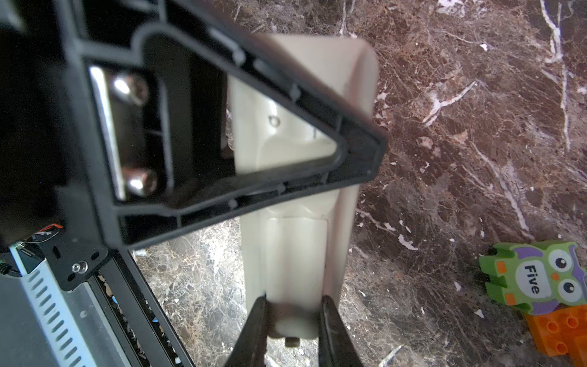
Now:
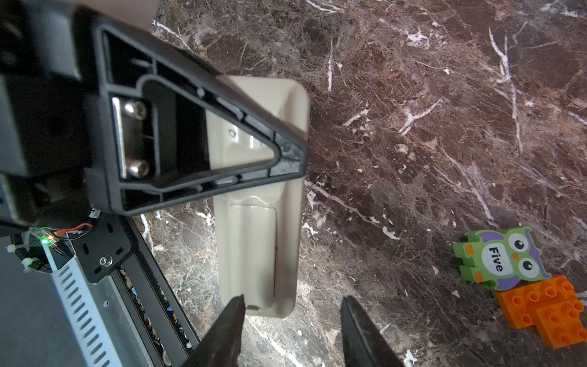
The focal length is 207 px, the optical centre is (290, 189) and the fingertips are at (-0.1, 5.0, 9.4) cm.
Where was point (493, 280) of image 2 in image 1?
[528, 304]
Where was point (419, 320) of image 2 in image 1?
[435, 342]
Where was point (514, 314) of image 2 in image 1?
[547, 341]
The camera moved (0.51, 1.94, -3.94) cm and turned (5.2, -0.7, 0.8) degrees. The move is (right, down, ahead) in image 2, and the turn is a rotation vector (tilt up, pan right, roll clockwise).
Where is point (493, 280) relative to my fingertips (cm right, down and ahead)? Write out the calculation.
In image 1: (528, 304)
Lens distortion: small
Corrected for the turn = (528, 304) rotated by (-5.2, 0.7, -0.8) degrees = (550, 328)
Shift in x = 550 − 493 = 57 px
Pixels from centre = 550 − 290 = 260 px
Depth = (focal length × move right − pixels from centre × move ahead) ÷ shift = (207 × 0.51 − 260 × (-3.94)) ÷ 57 = (105.57 − (-1024.4)) ÷ 57 = 1129.97 ÷ 57 = 19.8 cm
Right of the camera ≈ 19.6 cm
Down from the camera ≈ 8.2 cm
From the fingertips = (right, down, depth) − fingertips = (19.6, 8.2, 19.8) − (-0.1, 5.0, 9.4) = (19.7, 3.2, 10.4) cm
Is that point where the fingertips would close? no
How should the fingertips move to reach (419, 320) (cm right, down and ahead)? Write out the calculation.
In image 1: (435, 342)
Lens distortion: small
Corrected for the turn = (435, 342) rotated by (-5.2, 0.7, -0.8) degrees = (453, 373)
Shift in y = 373 − 320 = 53 px
Pixels from centre = 373 − 189 = 184 px
Depth = (focal length × move down − pixels from centre × move ahead) ÷ shift = (207 × 1.94 − 184 × (-3.94)) ÷ 53 = (401.58 − (-724.96)) ÷ 53 = 1126.54 ÷ 53 = 21.3 cm
Right of the camera ≈ 13.3 cm
Down from the camera ≈ 12.6 cm
From the fingertips = (right, down, depth) − fingertips = (13.3, 12.6, 21.3) − (-0.1, 5.0, 9.4) = (13.4, 7.6, 11.9) cm
Is that point where the fingertips would close? no
